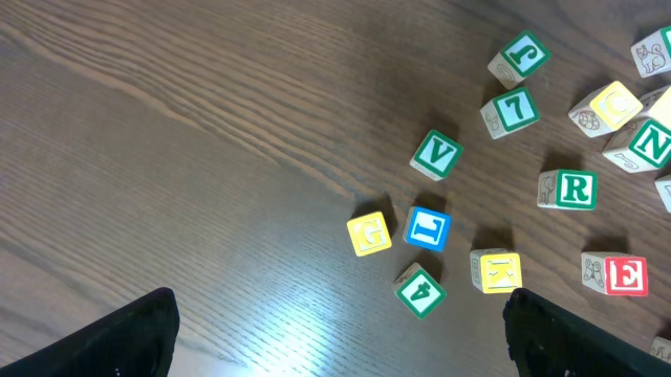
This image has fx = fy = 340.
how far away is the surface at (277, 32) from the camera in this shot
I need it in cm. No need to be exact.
Estimated at 32 cm.

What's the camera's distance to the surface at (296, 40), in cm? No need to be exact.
That's 32 cm.

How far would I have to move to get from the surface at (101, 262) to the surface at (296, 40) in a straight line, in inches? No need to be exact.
~11 in

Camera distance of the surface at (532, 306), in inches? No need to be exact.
3 in.

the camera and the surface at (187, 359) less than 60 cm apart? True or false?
True

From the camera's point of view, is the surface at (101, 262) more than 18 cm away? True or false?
True

